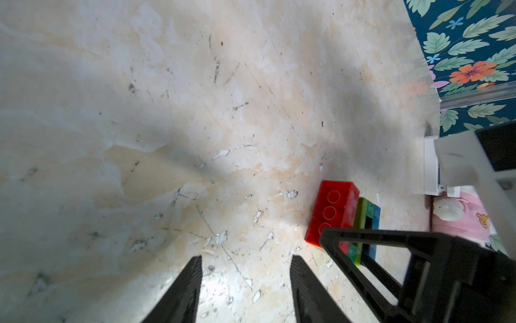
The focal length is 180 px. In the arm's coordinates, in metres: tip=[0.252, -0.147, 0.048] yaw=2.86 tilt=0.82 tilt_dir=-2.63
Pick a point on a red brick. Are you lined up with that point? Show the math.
Red brick: pixel (332, 213)
Where the gripper would land, going straight down: (216, 244)
Error right in the picture ≈ 0.112 m
Error up in the picture ≈ 0.010 m
Picture right, in the arm's axes = (cos(yaw), sin(yaw)) = (cos(2.86), sin(2.86)) = (-0.961, 0.278)
Picture up, in the arm's axes = (-sin(yaw), cos(yaw)) = (-0.278, -0.961)
Move = error right × picture right + error up × picture up = 0.112 × (-0.961, 0.278) + 0.010 × (-0.278, -0.961) = (-0.110, 0.022) m
New position = tip + move = (0.252, -0.147) + (-0.110, 0.022) = (0.142, -0.125) m
Length of the move = √((-0.110)² + 0.022²) = 0.112 m
Lined up (within 0.02 m)? 0.112 ≥ 0.02, so no
